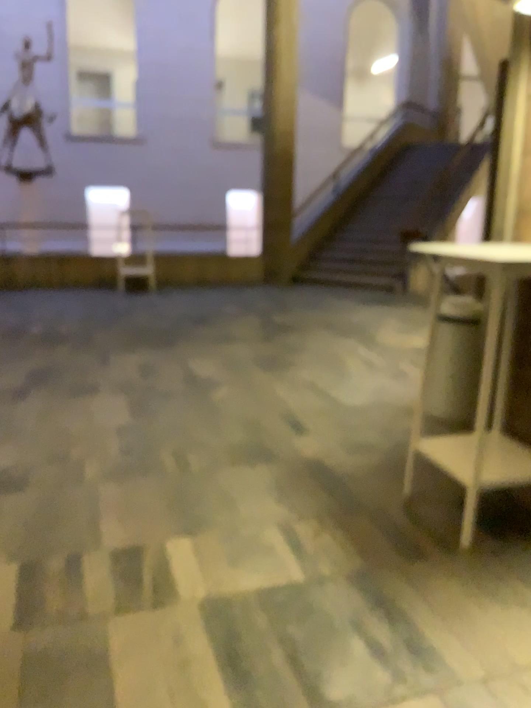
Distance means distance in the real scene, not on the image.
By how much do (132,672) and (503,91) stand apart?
2883 millimetres

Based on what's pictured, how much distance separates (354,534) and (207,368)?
259cm

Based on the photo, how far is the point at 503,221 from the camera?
2.94 m

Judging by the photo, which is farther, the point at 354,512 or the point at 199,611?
the point at 354,512

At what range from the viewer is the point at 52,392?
4301 millimetres

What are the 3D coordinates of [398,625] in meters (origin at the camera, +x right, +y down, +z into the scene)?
(0.45, 0.93, 2.00)

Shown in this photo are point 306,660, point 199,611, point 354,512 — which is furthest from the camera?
point 354,512

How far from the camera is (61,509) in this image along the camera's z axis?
271cm

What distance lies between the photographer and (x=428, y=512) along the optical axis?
9.02 ft

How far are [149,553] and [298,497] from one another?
2.62ft

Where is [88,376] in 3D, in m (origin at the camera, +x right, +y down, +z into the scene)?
(-1.37, 0.23, 4.67)

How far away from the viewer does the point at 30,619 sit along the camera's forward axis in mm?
2000

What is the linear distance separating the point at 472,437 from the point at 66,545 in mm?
1757

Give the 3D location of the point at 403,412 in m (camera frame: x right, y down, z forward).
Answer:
(0.95, 0.45, 4.11)

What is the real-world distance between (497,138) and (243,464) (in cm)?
209

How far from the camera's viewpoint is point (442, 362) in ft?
12.3

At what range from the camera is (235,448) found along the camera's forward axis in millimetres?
3449

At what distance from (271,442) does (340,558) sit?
4.00 feet

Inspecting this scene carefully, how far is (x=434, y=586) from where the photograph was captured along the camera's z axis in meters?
2.22

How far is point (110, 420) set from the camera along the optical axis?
380 centimetres

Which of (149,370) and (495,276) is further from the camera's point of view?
(149,370)

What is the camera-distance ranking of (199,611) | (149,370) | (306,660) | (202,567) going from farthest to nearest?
(149,370)
(202,567)
(199,611)
(306,660)
